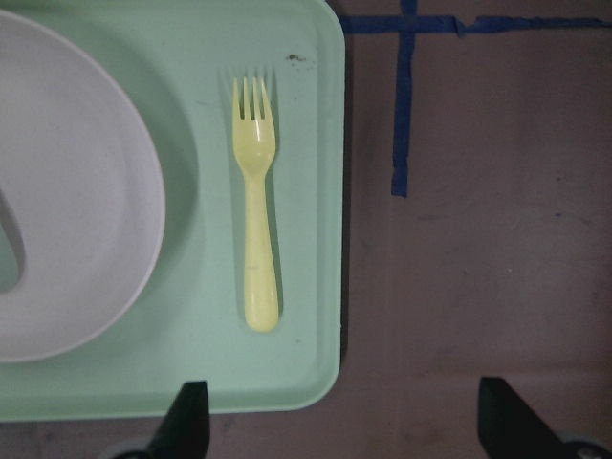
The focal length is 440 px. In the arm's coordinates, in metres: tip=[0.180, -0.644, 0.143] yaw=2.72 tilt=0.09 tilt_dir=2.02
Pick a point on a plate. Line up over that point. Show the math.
Plate: at (83, 201)
Spot straight below the gripper: (313, 284)
Error right in the image: about -0.139 m
Error up in the image: about 0.060 m
Image right, in the arm's axes = (cos(yaw), sin(yaw)) = (cos(2.72), sin(2.72)) = (-0.912, 0.409)
Image up, in the arm's axes = (-sin(yaw), cos(yaw)) = (-0.409, -0.912)
Move = error right * image right + error up * image up = -0.139 * (-0.912, 0.409) + 0.060 * (-0.409, -0.912) = (0.102, -0.112) m
Target = tip + move = (0.180, -0.644) + (0.102, -0.112) = (0.282, -0.756) m
Length of the move = sqrt(0.102^2 + (-0.112)^2) = 0.151 m
Lined up before moving (within 0.02 m)? 0.151 >= 0.02, so no
